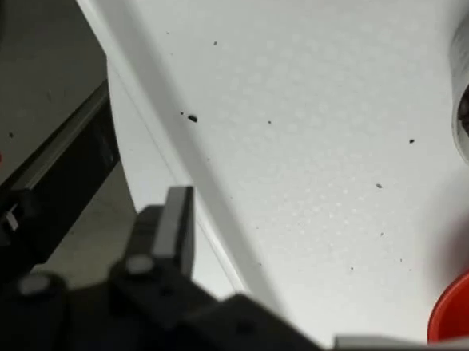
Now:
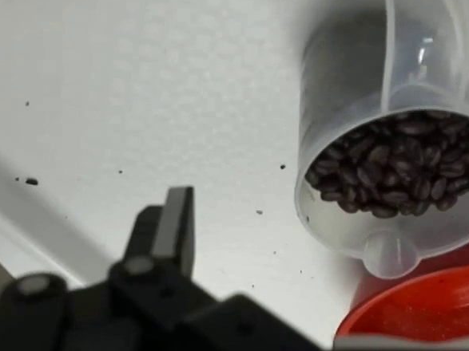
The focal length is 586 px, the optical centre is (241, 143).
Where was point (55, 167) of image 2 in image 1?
[215, 108]
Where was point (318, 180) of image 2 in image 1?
[467, 111]
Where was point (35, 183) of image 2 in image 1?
[195, 119]
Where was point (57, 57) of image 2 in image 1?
[254, 5]
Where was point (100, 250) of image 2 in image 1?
[227, 203]
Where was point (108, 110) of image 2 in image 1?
[279, 59]
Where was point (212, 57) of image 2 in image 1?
[379, 24]
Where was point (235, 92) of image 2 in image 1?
[389, 60]
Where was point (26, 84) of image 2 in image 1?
[221, 25]
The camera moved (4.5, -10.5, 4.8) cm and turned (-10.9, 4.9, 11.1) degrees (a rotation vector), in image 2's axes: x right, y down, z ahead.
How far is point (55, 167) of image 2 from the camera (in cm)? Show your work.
Match in image 1: (215, 108)
Lens distortion: small
Corrected for the turn = (215, 108) rotated by (10.9, -4.9, -11.1) degrees = (146, 4)
Shift in y = 4 − 167 = -163 px
Pixels from centre = 4 − 143 = -139 px
Depth = (focal length × move down − pixels from centre × move ahead) ÷ shift = (586 × (-10.5) − (-139) × 4.8) ÷ (-163) = (-6153 − (-667.2)) ÷ (-163) = -5485.8 ÷ (-163) = 33.7 cm
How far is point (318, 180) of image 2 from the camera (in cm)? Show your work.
Match in image 1: (467, 111)
Lens distortion: small
Corrected for the turn = (467, 111) rotated by (10.9, -4.9, -11.1) degrees = (397, -39)
Shift in y = -39 − 180 = -219 px
Pixels from centre = -39 − 143 = -182 px
Depth = (focal length × move down − pixels from centre × move ahead) ÷ shift = (586 × (-10.5) − (-182) × 4.8) ÷ (-219) = (-6153 − (-873.6)) ÷ (-219) = -5279.4 ÷ (-219) = 24.1 cm
